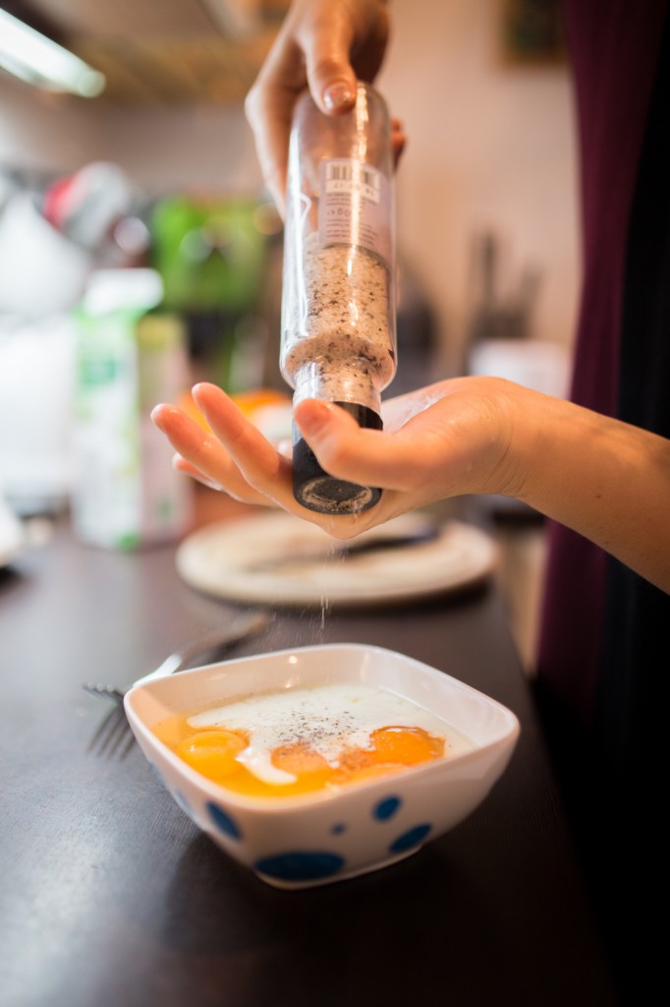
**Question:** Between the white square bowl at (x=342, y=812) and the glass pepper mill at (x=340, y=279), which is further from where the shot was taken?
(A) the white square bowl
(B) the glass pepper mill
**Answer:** (B)

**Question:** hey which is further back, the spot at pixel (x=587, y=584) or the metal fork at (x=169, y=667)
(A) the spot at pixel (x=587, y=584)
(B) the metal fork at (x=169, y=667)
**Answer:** (A)

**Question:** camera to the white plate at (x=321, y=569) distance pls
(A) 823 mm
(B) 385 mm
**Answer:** (A)

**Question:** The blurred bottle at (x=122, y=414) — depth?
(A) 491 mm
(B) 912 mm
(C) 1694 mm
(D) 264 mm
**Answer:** (B)

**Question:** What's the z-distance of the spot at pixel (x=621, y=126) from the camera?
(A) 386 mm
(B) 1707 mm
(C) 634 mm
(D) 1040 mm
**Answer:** (C)

